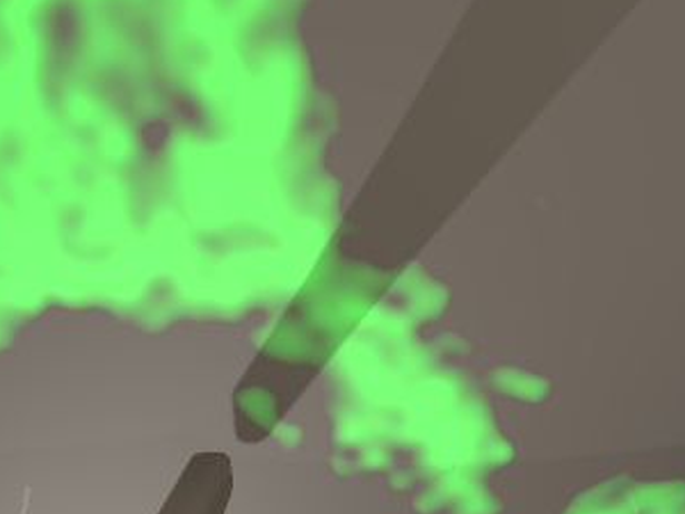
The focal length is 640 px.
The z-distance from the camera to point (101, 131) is 103 millimetres.
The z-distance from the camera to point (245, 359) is 111 millimetres.
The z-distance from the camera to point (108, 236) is 108 millimetres.
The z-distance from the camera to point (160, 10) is 96 millimetres.
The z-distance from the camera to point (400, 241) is 101 millimetres.
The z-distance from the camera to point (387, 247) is 101 millimetres.
